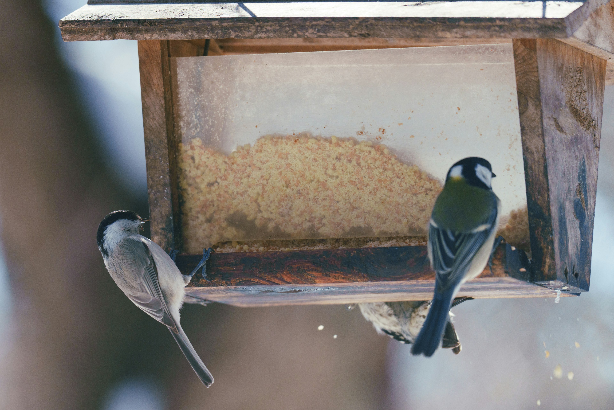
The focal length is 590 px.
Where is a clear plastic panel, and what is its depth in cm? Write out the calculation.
Location: (341, 140)
Edges: (179, 157), (517, 123)
Size in the image = √((517 - 179)² + (157 - 123)²) = 340 px
True size ≈ 25.1 cm
Depth = focal length · true size / size in the image = 590 · 25.1 / 340 = 43.6 cm
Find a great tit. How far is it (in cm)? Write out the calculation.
Location: (457, 241)
Edges: (428, 356), (479, 158)
Size in the image = √((479 - 428)² + (356 - 158)²) = 204 px
True size ≈ 12.7 cm
Depth = focal length · true size / size in the image = 590 · 12.7 / 204 = 36.7 cm
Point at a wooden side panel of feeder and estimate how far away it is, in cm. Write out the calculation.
Location: (560, 155)
Edges: (556, 41), (565, 288)
Size in the image = √((565 - 556)² + (288 - 41)²) = 247 px
True size ≈ 16.7 cm
Depth = focal length · true size / size in the image = 590 · 16.7 / 247 = 39.9 cm
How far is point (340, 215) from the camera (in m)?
0.435
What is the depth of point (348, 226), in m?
0.434
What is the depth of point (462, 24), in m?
0.351
